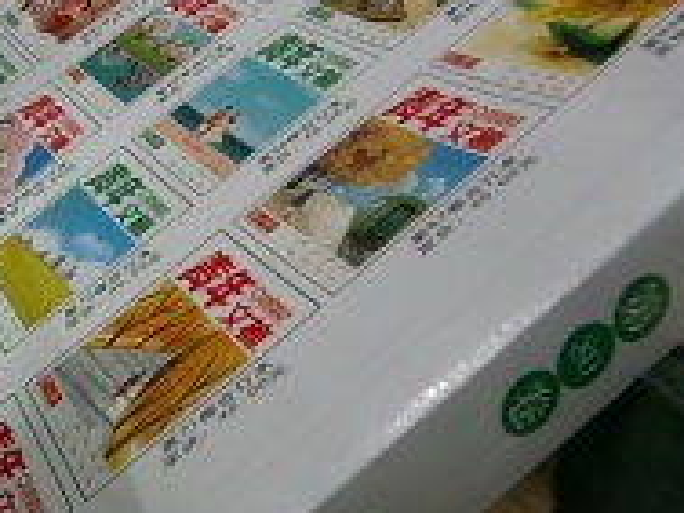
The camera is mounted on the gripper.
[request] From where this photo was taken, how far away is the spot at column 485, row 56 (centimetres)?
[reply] roughly 11.2 centimetres
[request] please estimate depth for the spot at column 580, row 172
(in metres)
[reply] roughly 0.092 metres
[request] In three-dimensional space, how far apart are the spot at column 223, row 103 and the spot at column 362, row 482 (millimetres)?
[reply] roughly 70 millimetres
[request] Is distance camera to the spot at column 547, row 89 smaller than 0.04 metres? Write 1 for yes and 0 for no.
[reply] 0
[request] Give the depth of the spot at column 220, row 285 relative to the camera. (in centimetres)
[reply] roughly 9.7 centimetres
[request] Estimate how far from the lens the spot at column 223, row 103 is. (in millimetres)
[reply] roughly 124 millimetres
